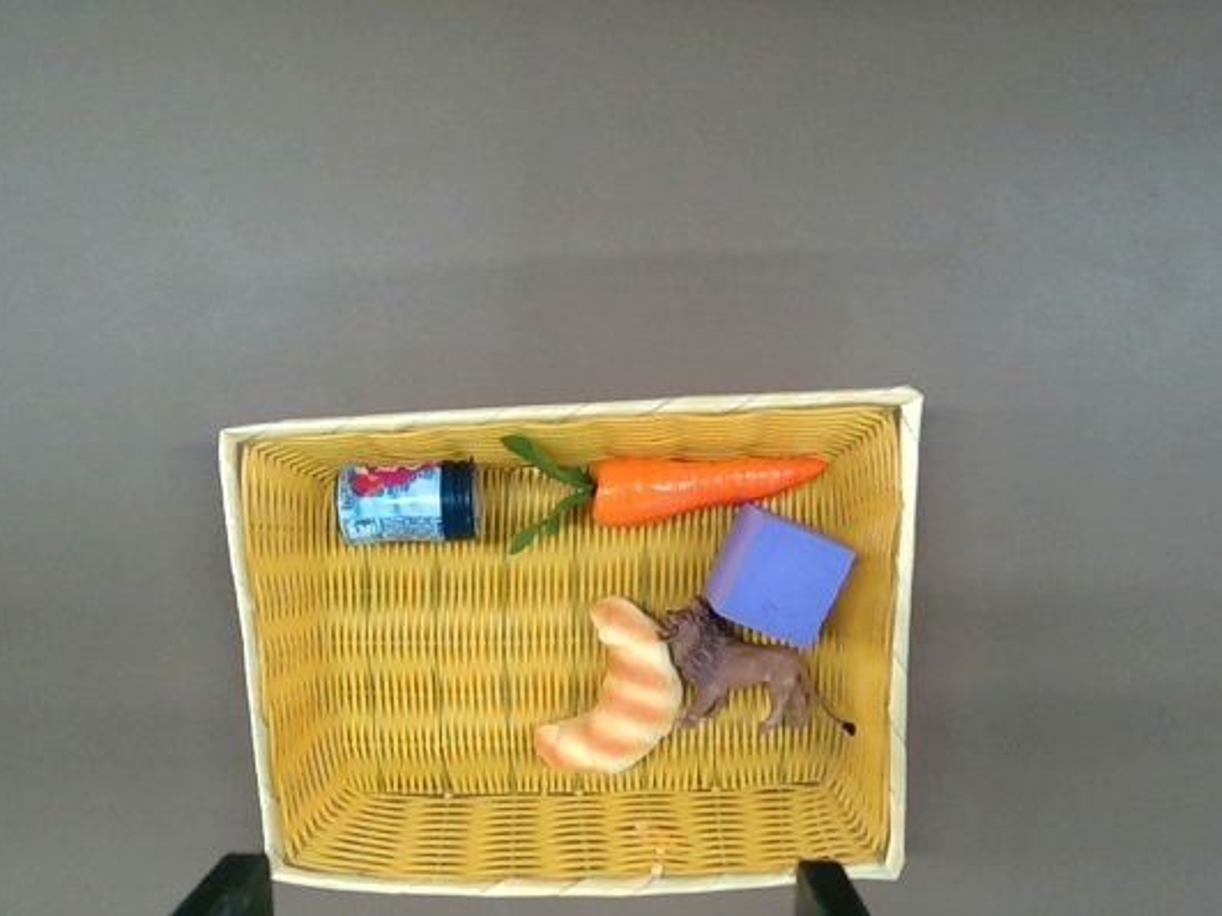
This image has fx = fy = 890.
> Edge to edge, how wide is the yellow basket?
around 38.3 cm
